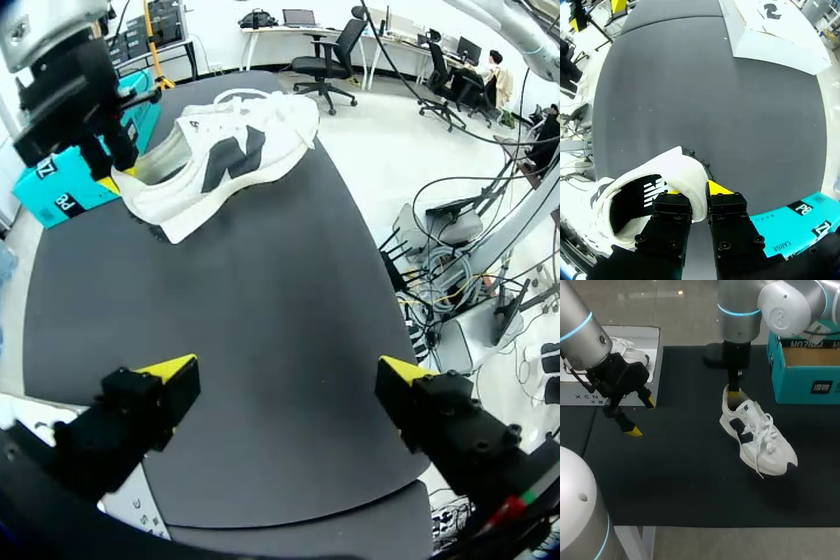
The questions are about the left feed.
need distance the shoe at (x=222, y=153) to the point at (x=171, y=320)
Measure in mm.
222 millimetres.
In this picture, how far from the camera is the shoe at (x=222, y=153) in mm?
240 millimetres.
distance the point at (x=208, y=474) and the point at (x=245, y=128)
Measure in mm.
420 millimetres.
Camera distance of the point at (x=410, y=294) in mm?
970 millimetres.
